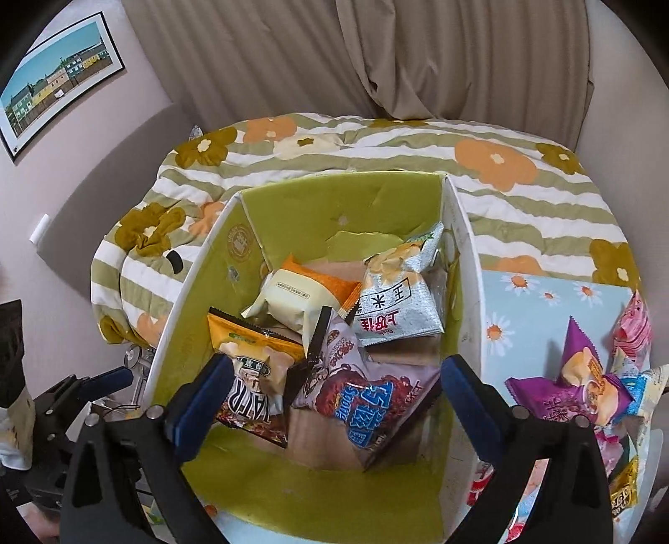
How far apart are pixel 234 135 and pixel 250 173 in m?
0.29

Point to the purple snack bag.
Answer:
(359, 397)

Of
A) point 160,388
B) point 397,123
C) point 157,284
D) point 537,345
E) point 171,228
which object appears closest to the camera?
point 160,388

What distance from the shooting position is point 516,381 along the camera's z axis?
20.9 centimetres

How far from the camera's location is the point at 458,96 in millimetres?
839

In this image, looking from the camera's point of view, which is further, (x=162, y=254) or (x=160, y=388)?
(x=162, y=254)

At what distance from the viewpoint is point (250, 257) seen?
322 millimetres

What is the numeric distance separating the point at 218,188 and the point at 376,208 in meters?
0.84

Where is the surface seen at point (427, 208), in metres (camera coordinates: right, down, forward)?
(0.104, -0.086, 0.266)

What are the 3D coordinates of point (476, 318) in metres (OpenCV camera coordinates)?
(0.097, 0.023, 0.155)

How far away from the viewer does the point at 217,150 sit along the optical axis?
91.6cm

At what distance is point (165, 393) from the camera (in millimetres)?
179

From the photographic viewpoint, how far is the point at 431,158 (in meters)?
0.71

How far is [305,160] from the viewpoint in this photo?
82.7 cm

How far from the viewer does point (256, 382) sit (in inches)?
8.73

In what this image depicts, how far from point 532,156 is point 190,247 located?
47.80 inches

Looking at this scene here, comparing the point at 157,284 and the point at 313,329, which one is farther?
the point at 157,284

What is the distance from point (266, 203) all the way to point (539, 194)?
0.79m

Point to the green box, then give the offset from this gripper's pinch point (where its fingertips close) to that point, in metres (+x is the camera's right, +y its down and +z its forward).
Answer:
(335, 209), offset (-0.001, -0.125, 0.163)
